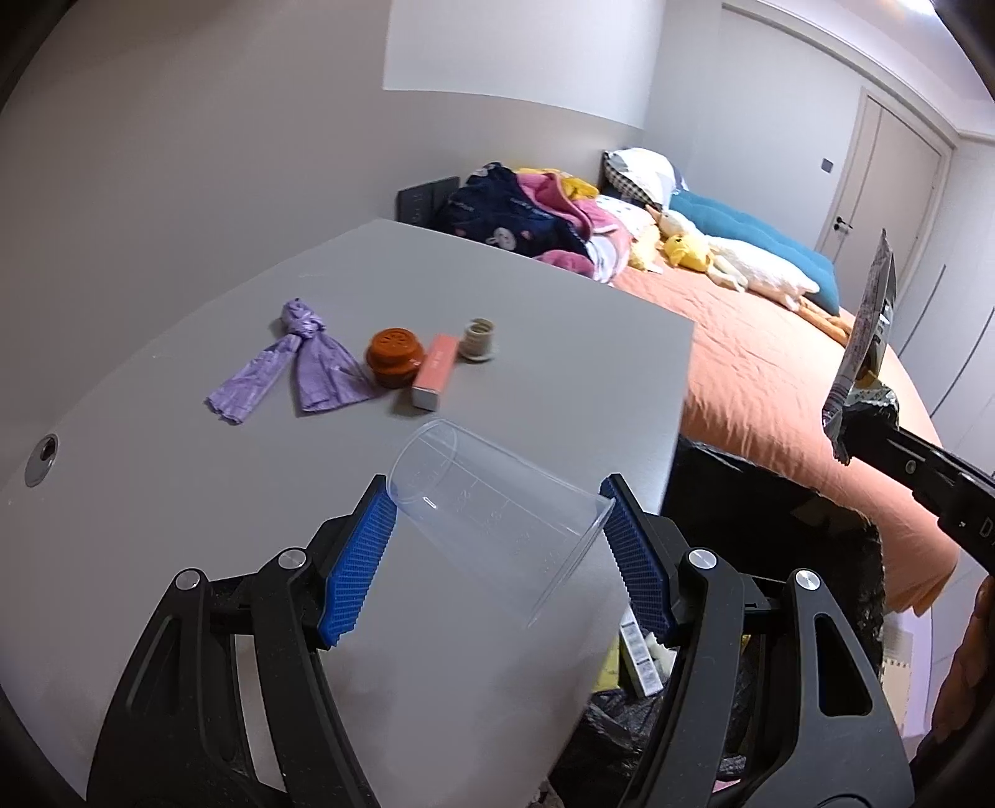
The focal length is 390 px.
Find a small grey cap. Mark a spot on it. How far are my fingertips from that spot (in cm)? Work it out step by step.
Where the fingertips would meet: pixel (500, 494), depth ≈ 13.1 cm
Small grey cap: pixel (477, 339), depth ≈ 30.9 cm
Forward = object depth - fingertip depth = 30.9 - 13.1 = 17.8 cm
Right of the fingertips ≈ -1.8 cm
Down from the fingertips ≈ -7.9 cm
Total distance = √(forward² + right² + down²) = √(17.8² + (-1.8)² + (-7.9)²) = 19.6 cm
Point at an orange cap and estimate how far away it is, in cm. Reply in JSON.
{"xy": [393, 358], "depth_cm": 26.7}
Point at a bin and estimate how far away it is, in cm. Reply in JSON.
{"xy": [746, 491], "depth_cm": 39.5}
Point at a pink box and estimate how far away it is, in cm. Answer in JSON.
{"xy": [434, 373], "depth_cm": 27.4}
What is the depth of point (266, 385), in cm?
26.4
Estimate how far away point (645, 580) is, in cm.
7.5
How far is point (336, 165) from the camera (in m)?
0.428
